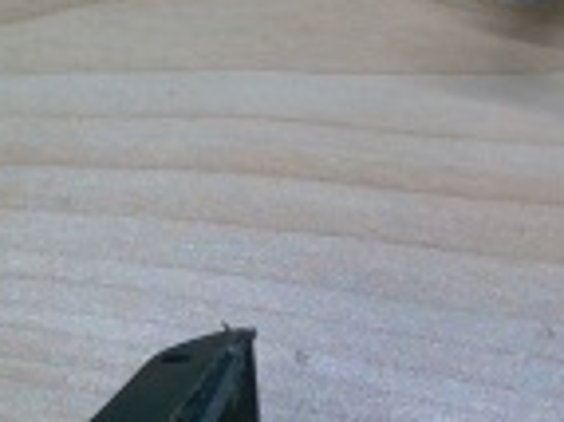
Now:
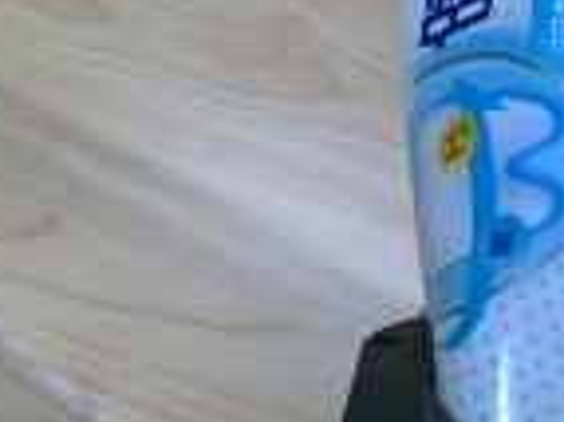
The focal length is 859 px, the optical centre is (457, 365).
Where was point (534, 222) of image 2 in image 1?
out of view
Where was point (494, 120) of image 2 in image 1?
out of view
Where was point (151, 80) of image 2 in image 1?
out of view
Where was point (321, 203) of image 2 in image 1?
out of view
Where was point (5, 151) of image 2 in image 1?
out of view
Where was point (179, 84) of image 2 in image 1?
out of view
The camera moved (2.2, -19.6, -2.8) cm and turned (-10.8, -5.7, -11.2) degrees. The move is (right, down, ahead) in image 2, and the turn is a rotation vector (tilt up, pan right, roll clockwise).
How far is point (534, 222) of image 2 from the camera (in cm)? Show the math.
In image 1: out of view, so can't triangulate
Depth: about 8.4 cm
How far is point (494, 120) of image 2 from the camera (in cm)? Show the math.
In image 1: out of view, so can't triangulate
Depth: about 8.5 cm
